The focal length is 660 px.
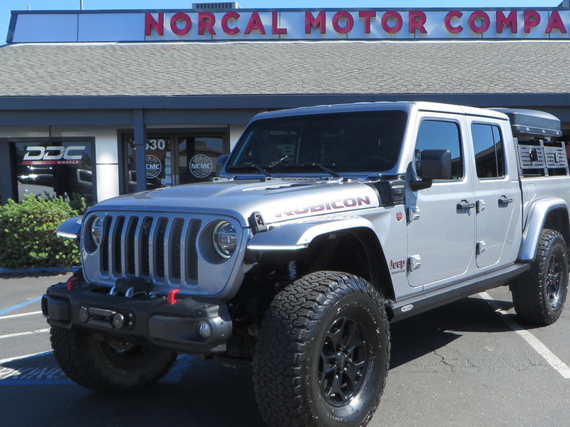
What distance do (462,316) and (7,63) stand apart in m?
12.4

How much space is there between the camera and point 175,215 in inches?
154

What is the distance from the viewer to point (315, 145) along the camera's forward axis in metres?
5.14

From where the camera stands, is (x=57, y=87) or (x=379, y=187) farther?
(x=57, y=87)

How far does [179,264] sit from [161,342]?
48 centimetres

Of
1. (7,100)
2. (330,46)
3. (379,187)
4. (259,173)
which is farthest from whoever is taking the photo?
(330,46)

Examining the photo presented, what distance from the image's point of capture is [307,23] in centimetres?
1777

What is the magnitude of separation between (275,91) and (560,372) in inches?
324

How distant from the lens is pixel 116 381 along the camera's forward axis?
4.71 m

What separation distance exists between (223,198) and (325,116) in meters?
1.66

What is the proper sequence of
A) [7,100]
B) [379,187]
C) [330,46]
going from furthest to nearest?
1. [330,46]
2. [7,100]
3. [379,187]

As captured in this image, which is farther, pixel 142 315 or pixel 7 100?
pixel 7 100

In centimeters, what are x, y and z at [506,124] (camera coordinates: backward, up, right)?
(-614, 84, 209)

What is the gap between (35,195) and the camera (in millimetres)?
13628

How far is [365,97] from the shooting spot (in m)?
11.3

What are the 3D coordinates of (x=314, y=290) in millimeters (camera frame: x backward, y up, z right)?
(-3669, -429, 162)

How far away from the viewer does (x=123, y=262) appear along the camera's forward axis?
13.4 feet

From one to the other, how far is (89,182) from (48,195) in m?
0.84

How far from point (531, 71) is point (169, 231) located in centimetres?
1127

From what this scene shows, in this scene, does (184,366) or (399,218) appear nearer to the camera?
(399,218)

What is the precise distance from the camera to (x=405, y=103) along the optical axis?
196 inches

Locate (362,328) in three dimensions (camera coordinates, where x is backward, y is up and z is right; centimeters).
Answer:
(-398, -70, 47)

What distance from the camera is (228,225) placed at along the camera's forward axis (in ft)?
12.1
